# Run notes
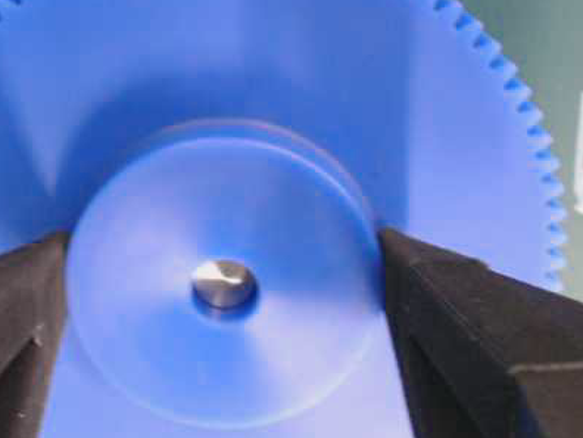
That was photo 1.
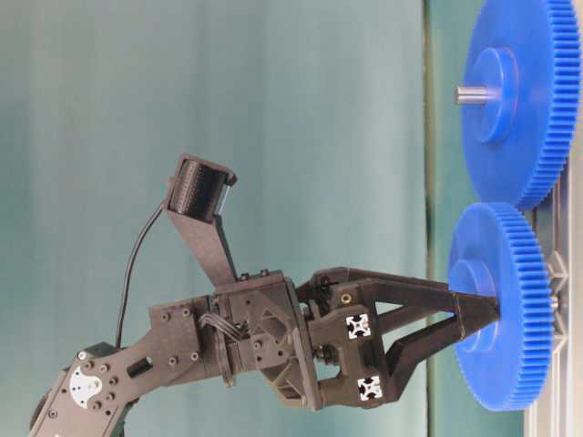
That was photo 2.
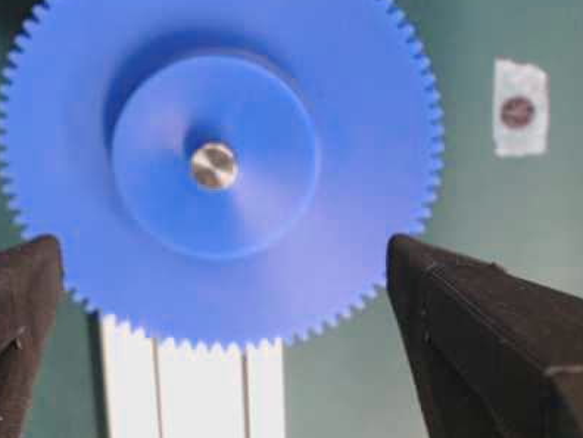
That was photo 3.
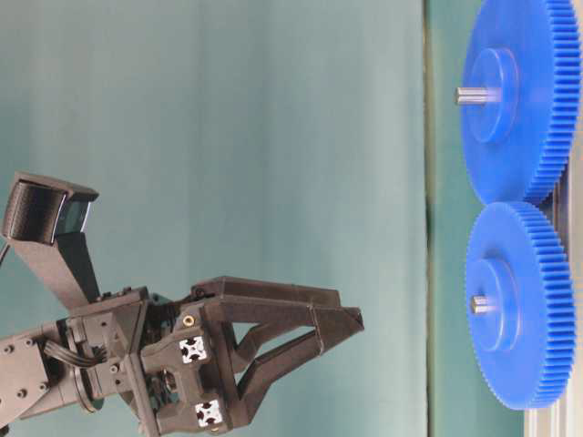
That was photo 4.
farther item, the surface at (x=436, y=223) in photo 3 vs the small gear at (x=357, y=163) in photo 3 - The surface at (x=436, y=223) in photo 3.
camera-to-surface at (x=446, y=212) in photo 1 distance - 0.17 m.
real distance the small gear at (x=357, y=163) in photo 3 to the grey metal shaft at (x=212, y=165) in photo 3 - 0.04 m.
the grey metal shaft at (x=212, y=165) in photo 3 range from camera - 0.25 m.
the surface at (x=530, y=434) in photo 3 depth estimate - 0.11 m.
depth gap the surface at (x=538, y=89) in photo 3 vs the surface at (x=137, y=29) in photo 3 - 0.08 m.
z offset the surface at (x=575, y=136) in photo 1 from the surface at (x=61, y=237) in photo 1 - 0.09 m.
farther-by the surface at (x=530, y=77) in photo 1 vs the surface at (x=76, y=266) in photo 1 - 0.09 m.
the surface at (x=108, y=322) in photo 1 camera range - 0.16 m.
